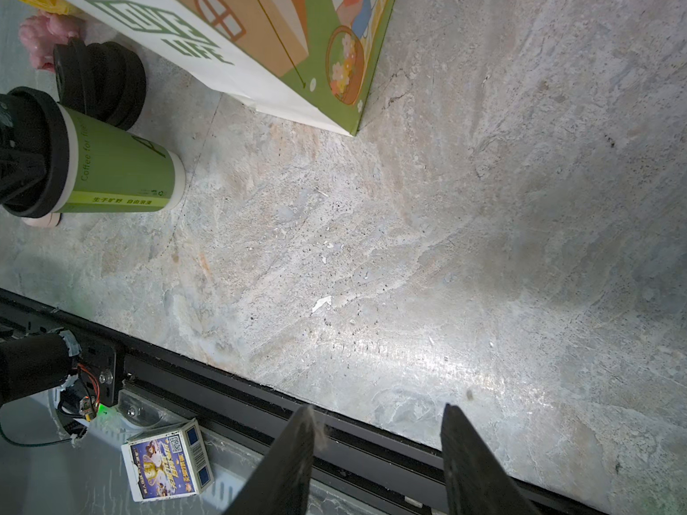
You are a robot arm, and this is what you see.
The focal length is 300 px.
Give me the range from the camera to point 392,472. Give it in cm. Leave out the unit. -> 23.6
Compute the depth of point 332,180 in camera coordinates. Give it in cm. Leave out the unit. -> 25.5
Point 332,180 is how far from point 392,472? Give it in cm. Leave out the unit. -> 22.6
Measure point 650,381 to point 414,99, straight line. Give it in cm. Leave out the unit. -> 23.1
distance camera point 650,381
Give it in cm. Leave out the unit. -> 15.9
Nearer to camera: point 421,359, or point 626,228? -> point 626,228
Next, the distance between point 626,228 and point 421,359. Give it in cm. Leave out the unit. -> 15.4
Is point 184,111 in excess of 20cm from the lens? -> Yes.
